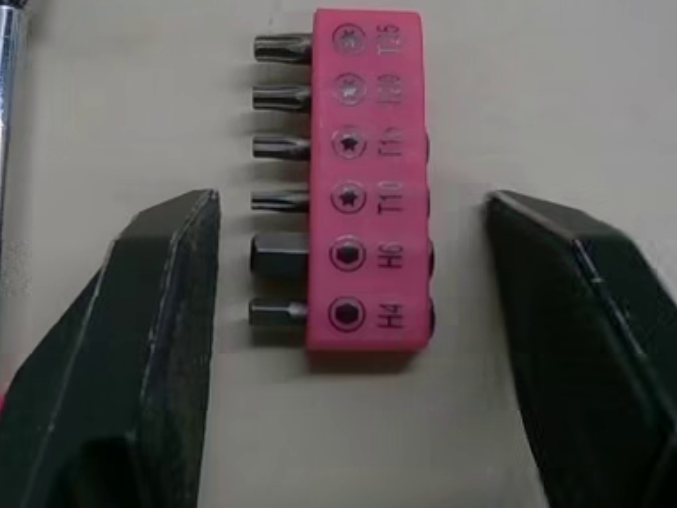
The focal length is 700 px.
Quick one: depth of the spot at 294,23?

The spot at 294,23 sits 10.4 centimeters from the camera.

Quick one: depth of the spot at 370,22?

The spot at 370,22 sits 9.7 centimeters from the camera.

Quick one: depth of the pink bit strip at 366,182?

The pink bit strip at 366,182 sits 9.2 centimeters from the camera.

